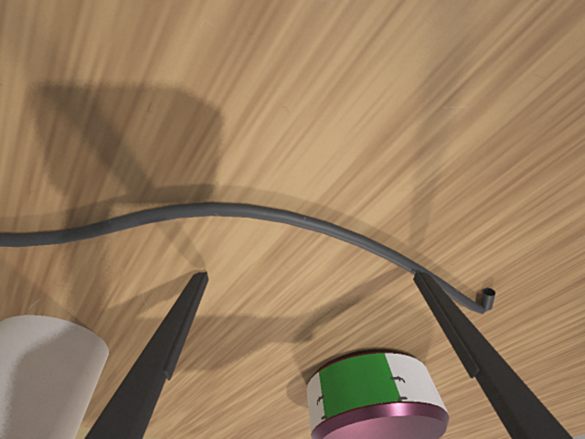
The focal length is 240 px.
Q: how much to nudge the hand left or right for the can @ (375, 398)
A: Right 4 centimeters.
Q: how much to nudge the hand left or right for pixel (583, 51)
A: Right 8 centimeters.
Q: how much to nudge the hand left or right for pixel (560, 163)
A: Right 9 centimeters.
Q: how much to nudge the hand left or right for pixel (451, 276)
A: Right 7 centimeters.
